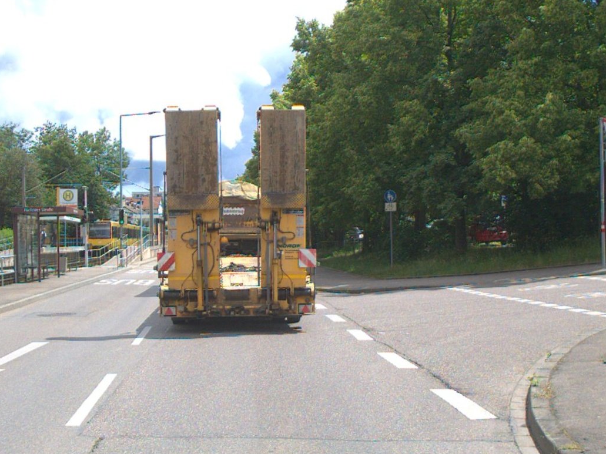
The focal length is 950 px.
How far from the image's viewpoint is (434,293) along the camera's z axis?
22776 mm

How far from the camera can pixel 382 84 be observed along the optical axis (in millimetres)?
33900

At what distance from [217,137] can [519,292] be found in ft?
30.7

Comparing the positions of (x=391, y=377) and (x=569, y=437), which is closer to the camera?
(x=569, y=437)

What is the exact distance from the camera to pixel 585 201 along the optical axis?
31.8 m

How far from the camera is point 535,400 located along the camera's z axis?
882 cm

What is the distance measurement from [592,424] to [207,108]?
882 cm

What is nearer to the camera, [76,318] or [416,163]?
[76,318]

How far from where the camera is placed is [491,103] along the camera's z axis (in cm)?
2843

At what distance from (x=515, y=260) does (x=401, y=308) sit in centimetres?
1095

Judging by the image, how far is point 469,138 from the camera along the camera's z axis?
28544mm

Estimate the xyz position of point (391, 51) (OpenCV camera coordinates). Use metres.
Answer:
(3.04, -5.74, 33.06)

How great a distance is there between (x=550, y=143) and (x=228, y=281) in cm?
1468

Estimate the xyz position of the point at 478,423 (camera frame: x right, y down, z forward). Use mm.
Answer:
(1448, 1553, 7934)

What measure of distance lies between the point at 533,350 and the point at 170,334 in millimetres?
5850

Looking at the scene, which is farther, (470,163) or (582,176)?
(470,163)

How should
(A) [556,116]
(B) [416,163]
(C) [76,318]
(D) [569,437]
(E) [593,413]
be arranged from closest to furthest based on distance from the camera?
1. (D) [569,437]
2. (E) [593,413]
3. (C) [76,318]
4. (A) [556,116]
5. (B) [416,163]

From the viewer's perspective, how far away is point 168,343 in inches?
538

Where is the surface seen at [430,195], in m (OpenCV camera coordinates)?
(4.11, -0.97, 31.03)

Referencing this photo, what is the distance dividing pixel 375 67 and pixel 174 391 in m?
31.2

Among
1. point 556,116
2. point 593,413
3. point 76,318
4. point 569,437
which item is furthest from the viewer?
point 556,116

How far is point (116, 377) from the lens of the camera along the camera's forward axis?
10.3 m

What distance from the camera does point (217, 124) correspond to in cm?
1467
